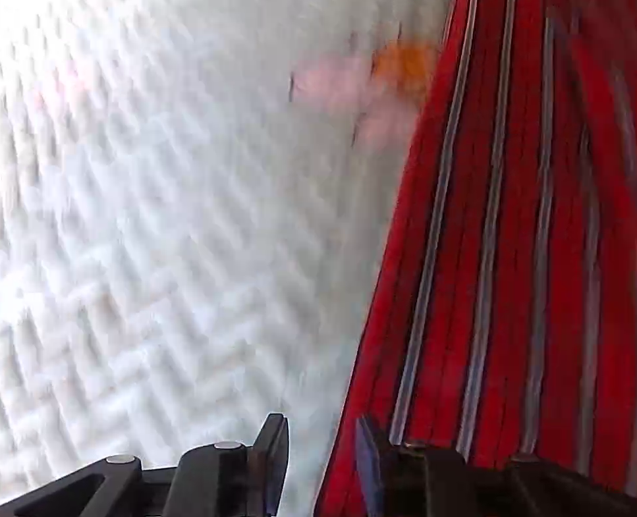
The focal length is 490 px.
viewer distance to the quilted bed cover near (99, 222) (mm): 246
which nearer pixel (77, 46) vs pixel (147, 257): pixel (147, 257)
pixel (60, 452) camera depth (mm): 187
